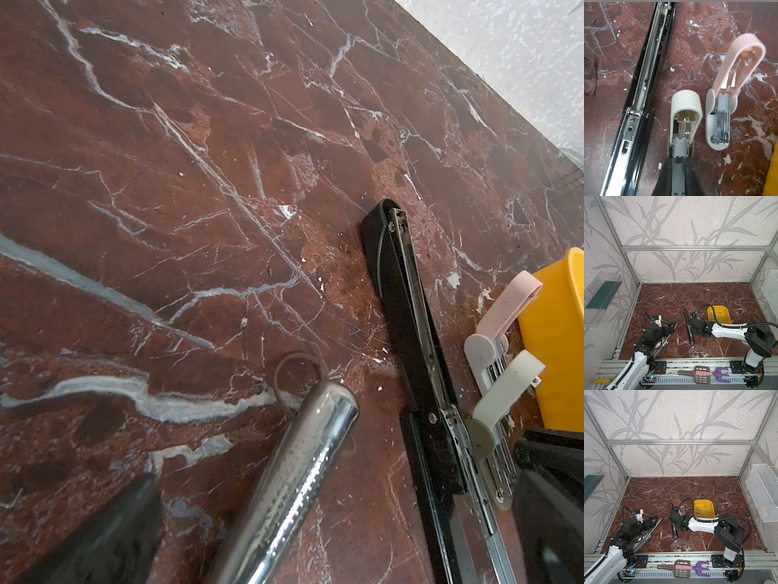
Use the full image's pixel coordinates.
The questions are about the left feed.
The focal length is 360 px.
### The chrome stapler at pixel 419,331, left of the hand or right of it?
Right.

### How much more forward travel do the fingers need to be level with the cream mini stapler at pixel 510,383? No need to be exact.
5 inches.

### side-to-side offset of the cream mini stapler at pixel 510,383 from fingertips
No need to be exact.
4 inches right.

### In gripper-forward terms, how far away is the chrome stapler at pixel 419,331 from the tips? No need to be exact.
5 inches.

